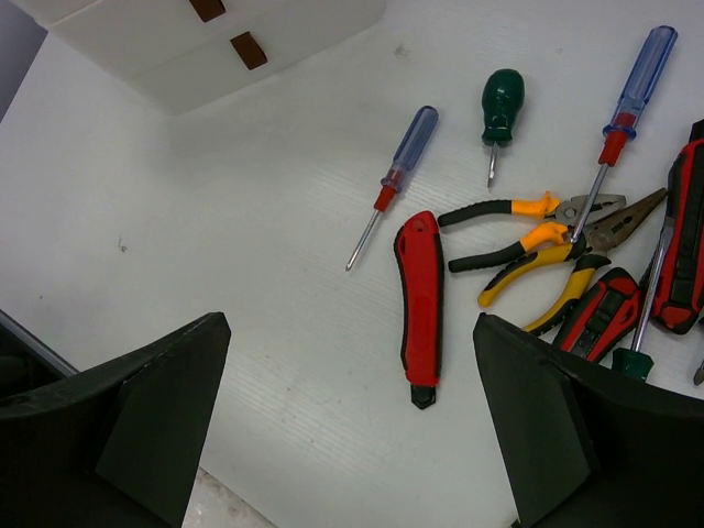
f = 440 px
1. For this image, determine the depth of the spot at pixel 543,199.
33.9 cm
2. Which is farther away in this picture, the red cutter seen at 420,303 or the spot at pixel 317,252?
the spot at pixel 317,252
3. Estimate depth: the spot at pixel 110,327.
45.9 cm
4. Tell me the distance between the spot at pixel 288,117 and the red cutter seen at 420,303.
23.3 cm
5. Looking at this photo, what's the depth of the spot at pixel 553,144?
35.7 cm
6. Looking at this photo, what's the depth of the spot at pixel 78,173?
51.1 cm
